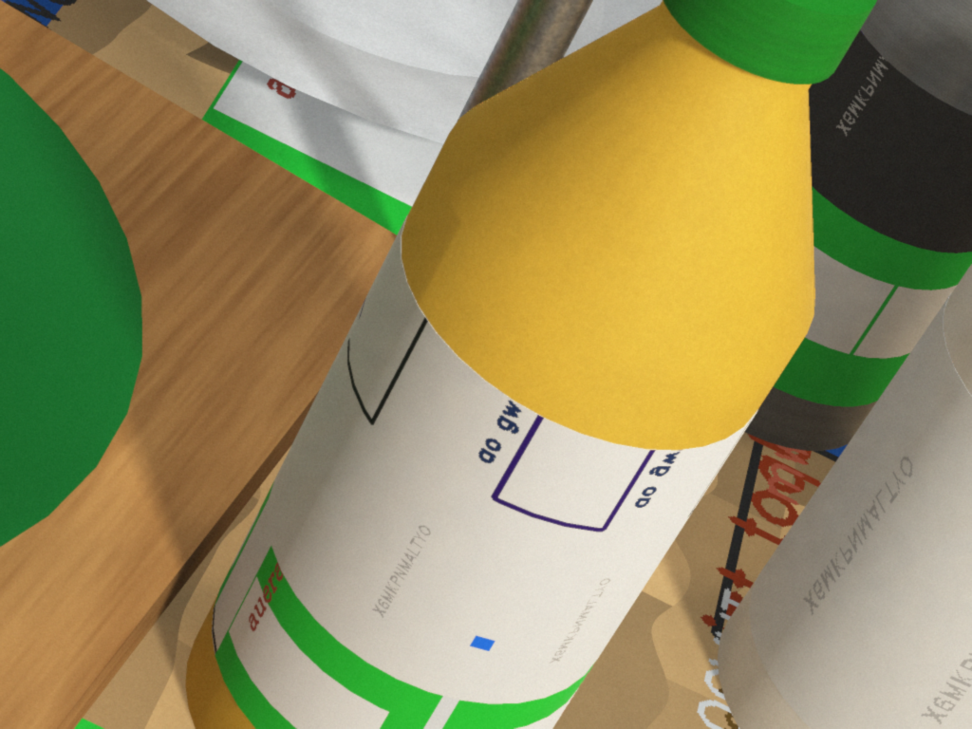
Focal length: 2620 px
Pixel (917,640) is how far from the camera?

499 mm

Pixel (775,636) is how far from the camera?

526 mm

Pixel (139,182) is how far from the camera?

560 mm

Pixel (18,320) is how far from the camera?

495 mm

